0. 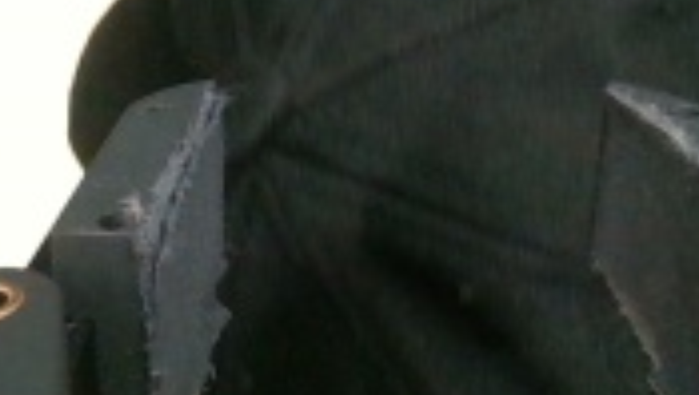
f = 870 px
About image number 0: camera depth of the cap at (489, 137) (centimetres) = 15.0
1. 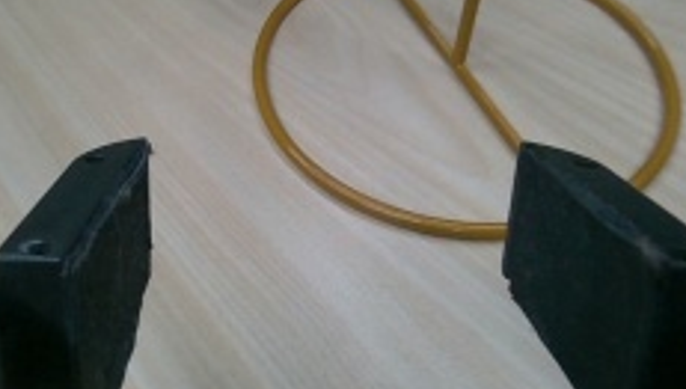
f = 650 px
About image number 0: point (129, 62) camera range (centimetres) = 22.0
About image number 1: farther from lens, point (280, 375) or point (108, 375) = point (280, 375)
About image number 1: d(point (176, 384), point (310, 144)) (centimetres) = 9.6
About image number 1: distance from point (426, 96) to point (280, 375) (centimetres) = 12.1
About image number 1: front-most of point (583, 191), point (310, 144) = point (583, 191)
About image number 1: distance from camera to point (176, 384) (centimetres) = 18.1
